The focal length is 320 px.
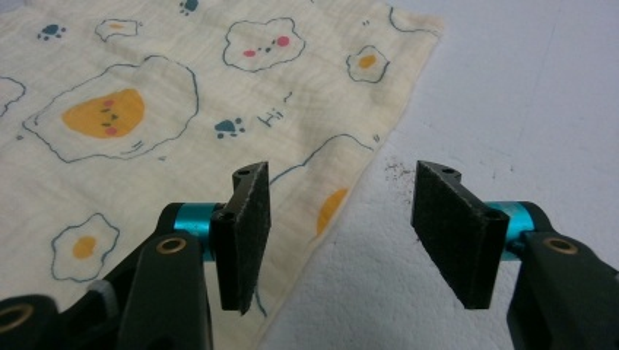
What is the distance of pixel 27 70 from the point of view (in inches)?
7.53

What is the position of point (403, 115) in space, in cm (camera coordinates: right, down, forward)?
(4.9, -3.1, 16.5)

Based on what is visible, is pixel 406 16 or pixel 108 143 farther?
pixel 406 16

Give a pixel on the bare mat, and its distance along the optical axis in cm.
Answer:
[526, 94], 17.3 cm

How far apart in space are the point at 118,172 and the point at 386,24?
0.18 metres

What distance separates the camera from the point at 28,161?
153 mm

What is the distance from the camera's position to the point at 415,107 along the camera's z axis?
168 millimetres

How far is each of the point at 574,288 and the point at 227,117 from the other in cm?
15.2

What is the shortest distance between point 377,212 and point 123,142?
12.9cm

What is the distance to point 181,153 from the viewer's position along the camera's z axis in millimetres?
154

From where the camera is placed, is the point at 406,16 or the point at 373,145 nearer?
the point at 373,145

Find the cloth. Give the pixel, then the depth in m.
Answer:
[183, 94], 0.177 m

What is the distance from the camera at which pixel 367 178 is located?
144 mm

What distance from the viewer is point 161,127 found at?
0.536 ft

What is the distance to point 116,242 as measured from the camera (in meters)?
0.13

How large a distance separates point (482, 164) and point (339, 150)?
0.07 metres

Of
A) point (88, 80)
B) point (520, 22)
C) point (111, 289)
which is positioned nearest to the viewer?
point (111, 289)

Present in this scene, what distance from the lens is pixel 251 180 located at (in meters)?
0.09

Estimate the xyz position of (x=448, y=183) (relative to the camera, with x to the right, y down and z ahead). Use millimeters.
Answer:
(36, 2, 82)
